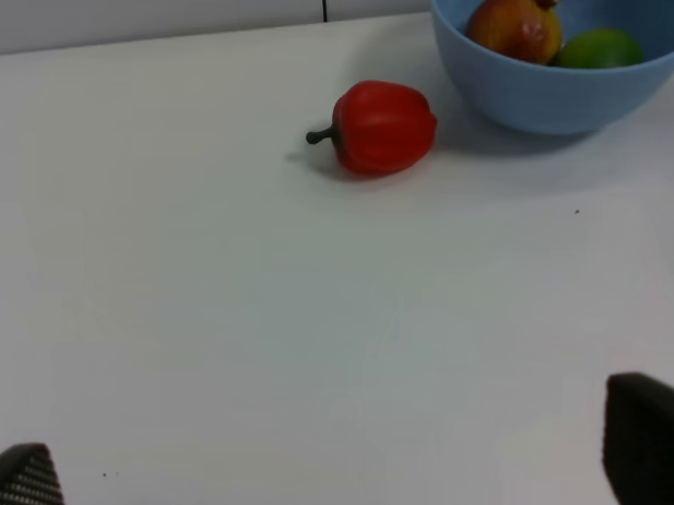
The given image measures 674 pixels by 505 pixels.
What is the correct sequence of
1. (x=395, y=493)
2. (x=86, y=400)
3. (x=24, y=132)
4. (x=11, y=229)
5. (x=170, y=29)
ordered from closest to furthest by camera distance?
(x=395, y=493)
(x=86, y=400)
(x=11, y=229)
(x=24, y=132)
(x=170, y=29)

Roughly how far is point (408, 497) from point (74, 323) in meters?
0.232

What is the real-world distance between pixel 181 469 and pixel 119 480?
0.107 feet

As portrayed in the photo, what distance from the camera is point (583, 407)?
38.3cm

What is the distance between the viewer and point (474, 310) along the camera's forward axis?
42.8cm

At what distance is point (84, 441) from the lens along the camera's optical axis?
1.222 feet

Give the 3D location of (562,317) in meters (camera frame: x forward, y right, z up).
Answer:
(0.424, 0.144, -0.042)

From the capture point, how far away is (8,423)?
38.0 cm

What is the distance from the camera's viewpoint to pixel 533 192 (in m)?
0.499

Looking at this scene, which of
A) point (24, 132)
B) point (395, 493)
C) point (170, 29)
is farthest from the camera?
point (170, 29)

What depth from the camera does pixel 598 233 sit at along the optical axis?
471 mm

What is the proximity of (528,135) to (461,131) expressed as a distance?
5.4 cm

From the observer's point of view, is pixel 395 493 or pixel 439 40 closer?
pixel 395 493

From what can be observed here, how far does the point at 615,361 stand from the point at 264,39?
0.428 metres

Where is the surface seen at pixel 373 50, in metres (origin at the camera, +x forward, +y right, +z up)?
(0.622, 0.034, 0.189)

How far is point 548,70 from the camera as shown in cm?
42.5

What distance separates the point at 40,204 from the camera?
0.493 metres

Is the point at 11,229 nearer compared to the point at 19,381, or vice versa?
the point at 19,381

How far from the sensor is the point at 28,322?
1.395ft

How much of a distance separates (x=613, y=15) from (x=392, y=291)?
0.992ft

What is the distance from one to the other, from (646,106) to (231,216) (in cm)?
36.3

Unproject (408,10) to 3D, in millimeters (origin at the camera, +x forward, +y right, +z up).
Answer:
(666, 71, 242)

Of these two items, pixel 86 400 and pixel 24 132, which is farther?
pixel 24 132
